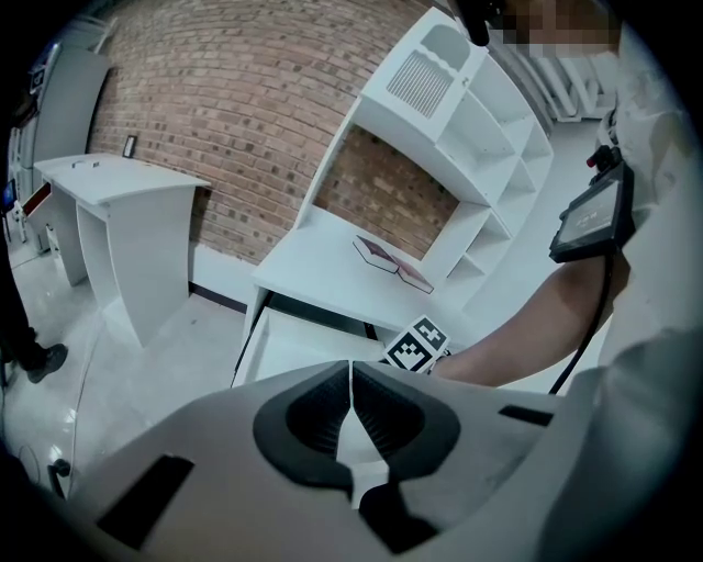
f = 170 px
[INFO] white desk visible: True.
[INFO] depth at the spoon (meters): Not visible.
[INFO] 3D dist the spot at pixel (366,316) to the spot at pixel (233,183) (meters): 0.926
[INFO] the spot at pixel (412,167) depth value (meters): 0.755
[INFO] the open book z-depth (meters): 0.690
